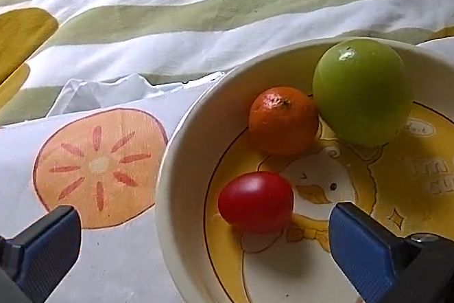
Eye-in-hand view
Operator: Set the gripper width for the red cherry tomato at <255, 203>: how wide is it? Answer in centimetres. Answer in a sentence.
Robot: The width across the red cherry tomato at <255, 203> works out to 3.6 cm.
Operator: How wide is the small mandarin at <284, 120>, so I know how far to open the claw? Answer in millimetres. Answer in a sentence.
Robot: Measured across, the small mandarin at <284, 120> comes to 38 mm.
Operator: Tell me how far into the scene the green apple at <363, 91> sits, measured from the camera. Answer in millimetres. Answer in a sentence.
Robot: Along the camera's viewing axis, the green apple at <363, 91> is 246 mm out.
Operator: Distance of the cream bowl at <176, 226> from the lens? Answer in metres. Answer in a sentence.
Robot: From the viewpoint of this photo, the cream bowl at <176, 226> is 0.220 m away.
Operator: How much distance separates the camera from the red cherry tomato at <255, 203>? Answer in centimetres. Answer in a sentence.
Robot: The red cherry tomato at <255, 203> lies at roughly 22.9 cm from the camera.
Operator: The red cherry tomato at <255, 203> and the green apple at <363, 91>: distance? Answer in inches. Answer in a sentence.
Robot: Measured point to point, the red cherry tomato at <255, 203> and the green apple at <363, 91> are 3.0 in apart.
